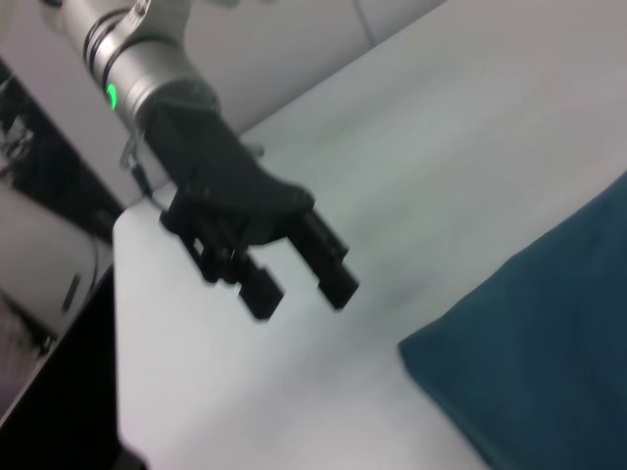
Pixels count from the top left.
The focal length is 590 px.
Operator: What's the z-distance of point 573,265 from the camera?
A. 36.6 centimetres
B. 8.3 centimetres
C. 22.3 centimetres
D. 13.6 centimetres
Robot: A
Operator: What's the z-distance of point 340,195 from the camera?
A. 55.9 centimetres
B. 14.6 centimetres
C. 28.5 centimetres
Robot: A
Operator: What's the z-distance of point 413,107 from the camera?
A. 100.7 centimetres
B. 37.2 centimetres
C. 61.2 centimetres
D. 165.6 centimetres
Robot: C
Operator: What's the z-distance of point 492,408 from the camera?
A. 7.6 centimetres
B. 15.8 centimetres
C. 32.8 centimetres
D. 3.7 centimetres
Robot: C
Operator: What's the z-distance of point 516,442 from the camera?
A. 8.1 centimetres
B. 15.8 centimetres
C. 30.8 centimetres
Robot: C
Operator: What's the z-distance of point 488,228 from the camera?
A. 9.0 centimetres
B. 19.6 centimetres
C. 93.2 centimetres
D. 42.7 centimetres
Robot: D
